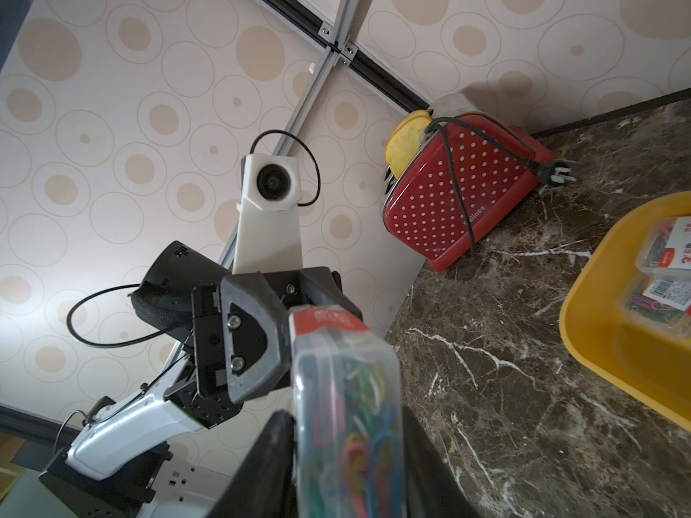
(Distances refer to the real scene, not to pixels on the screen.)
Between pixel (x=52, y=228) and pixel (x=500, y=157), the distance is 874mm.
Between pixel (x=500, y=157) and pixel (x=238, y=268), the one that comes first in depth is pixel (x=238, y=268).
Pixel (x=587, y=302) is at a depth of 297mm.
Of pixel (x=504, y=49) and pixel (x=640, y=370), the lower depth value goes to pixel (x=640, y=370).
